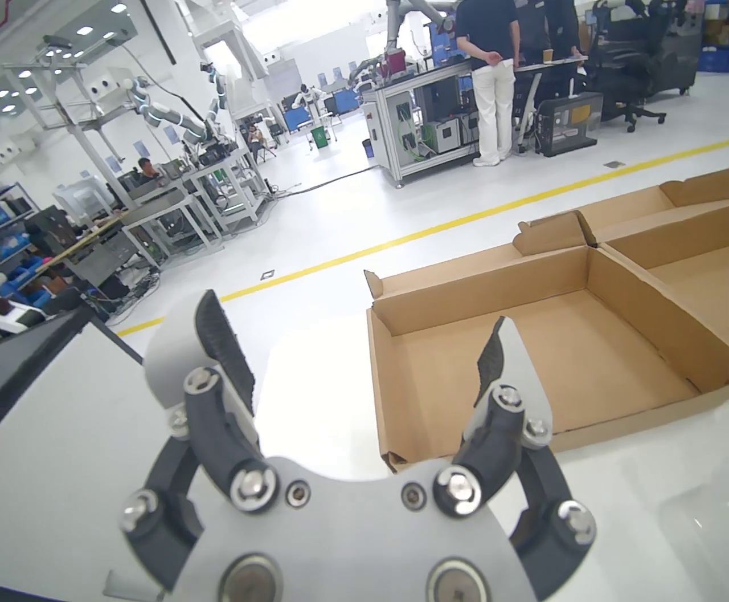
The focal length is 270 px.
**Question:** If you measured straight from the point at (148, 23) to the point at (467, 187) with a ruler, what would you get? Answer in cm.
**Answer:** Approx. 561.7 centimeters.

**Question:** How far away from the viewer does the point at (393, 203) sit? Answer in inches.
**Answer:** Approx. 108.7 inches.

